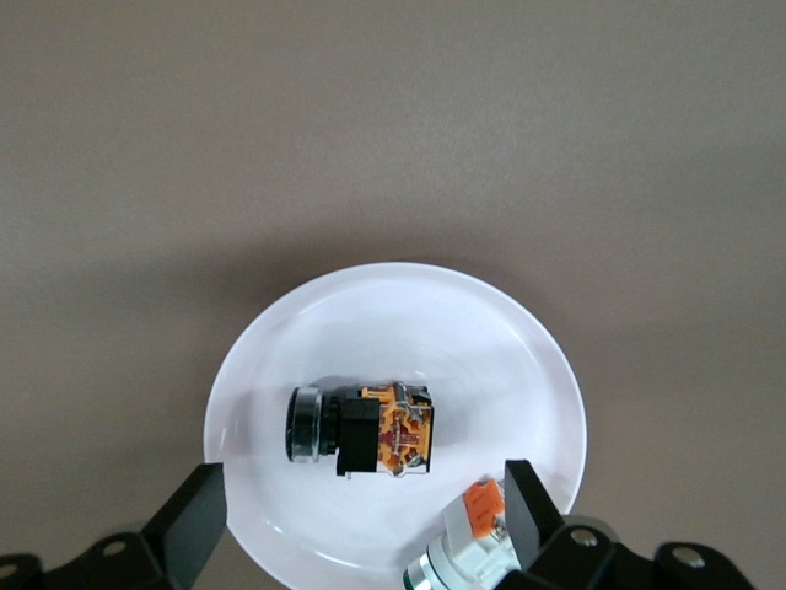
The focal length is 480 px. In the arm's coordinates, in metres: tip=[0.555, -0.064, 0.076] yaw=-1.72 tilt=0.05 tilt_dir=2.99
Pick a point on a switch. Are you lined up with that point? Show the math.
Switch: at (364, 429)
Where the gripper would land: (371, 405)
Offset right in the image ≈ -0.004 m
Offset up in the image ≈ -0.010 m
Image right, in the arm's axes = (cos(yaw), sin(yaw)) = (cos(-1.72), sin(-1.72)) = (-0.149, -0.989)
Image up, in the arm's axes = (-sin(yaw), cos(yaw)) = (0.989, -0.149)
Move = offset right × image right + offset up × image up = -0.004 × (-0.149, -0.989) + (-0.010) × (0.989, -0.149) = (-0.009, 0.005) m
New position = tip + move = (0.555, -0.064) + (-0.009, 0.005) = (0.546, -0.059) m
Length of the move = √((-0.009)² + 0.005²) = 0.010 m
Lined up (within 0.02 m)? 0.010 < 0.02, so yes
